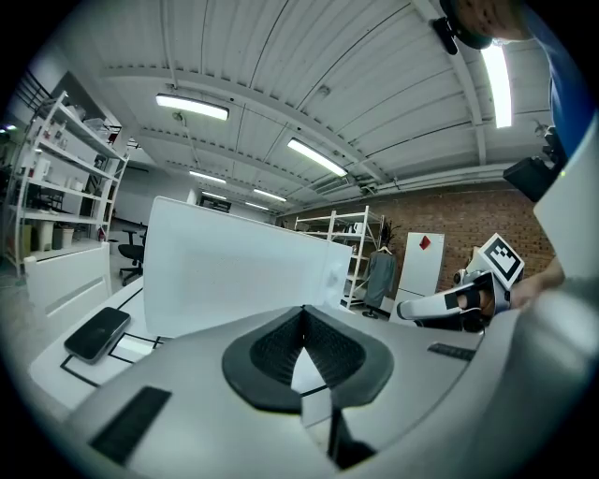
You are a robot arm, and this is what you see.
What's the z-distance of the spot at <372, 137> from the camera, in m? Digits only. 1.842
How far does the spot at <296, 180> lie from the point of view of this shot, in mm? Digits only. 3848
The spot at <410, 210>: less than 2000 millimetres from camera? no
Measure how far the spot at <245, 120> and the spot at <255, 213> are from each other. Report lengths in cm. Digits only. 313.8
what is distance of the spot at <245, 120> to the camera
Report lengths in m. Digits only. 1.951
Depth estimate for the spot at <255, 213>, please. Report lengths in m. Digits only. 4.778
